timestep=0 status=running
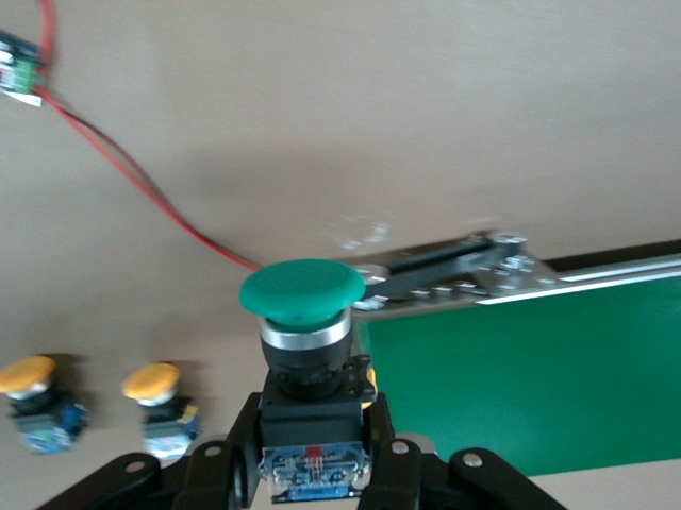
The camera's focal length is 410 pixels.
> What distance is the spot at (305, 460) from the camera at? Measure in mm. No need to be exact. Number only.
134
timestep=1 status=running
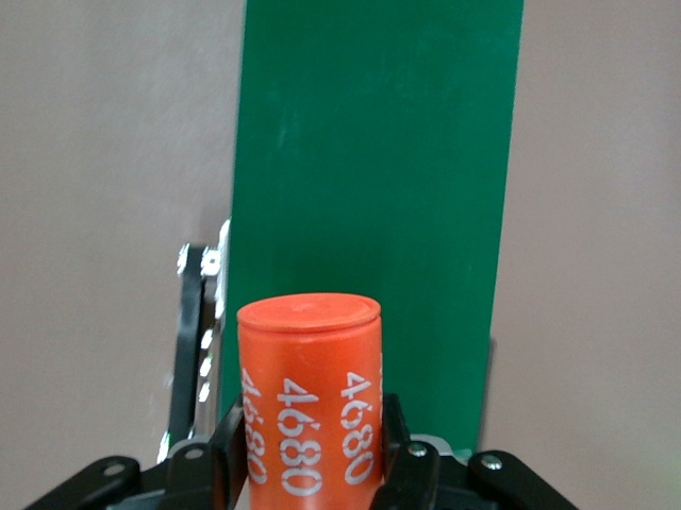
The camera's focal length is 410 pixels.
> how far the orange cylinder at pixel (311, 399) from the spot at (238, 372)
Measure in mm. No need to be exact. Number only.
109
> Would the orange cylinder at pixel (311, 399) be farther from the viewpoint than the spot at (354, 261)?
no
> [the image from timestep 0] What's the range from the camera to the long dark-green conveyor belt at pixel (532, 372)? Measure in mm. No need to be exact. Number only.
269
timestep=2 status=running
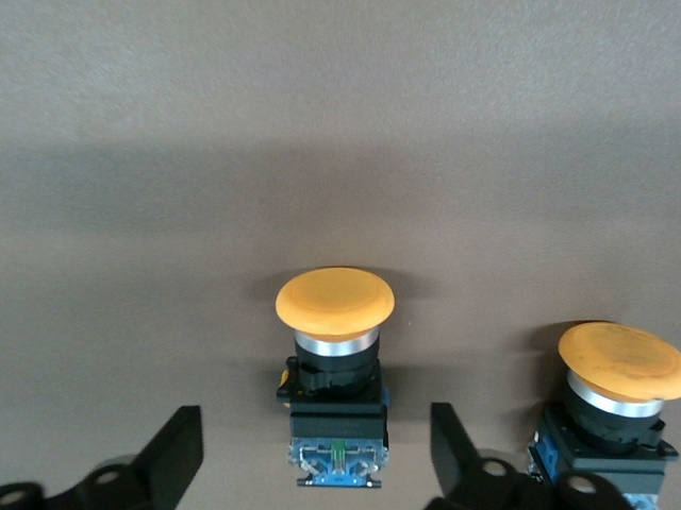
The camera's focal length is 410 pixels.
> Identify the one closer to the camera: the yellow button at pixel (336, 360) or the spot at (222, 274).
yellow button at pixel (336, 360)
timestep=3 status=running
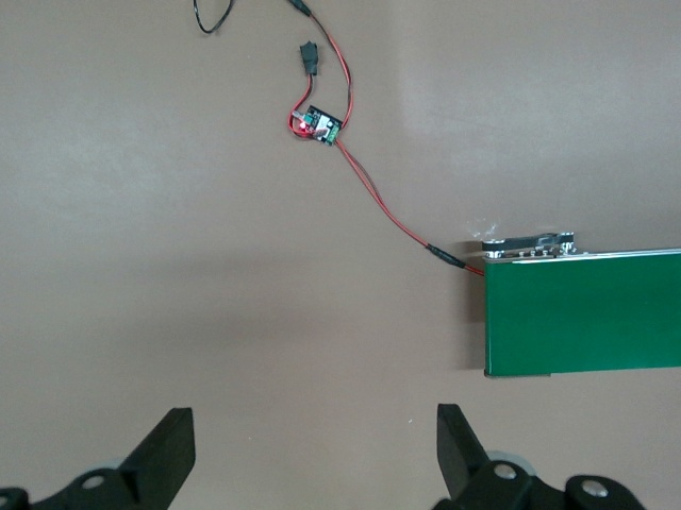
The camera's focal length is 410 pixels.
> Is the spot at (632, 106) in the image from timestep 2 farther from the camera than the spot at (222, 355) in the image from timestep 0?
no
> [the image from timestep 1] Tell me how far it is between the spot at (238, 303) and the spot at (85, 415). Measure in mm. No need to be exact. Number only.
148
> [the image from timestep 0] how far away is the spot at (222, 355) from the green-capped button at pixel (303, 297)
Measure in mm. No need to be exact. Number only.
249
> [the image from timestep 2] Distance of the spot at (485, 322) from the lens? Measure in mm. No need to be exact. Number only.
157
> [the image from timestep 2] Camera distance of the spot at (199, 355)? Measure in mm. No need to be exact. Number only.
167
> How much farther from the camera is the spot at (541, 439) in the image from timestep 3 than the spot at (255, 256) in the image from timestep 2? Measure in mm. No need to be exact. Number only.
463
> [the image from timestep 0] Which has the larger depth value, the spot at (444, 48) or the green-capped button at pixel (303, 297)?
spot at (444, 48)
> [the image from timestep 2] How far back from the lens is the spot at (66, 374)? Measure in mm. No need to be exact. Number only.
172
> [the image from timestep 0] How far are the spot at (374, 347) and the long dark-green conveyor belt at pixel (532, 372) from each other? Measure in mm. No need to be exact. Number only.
106
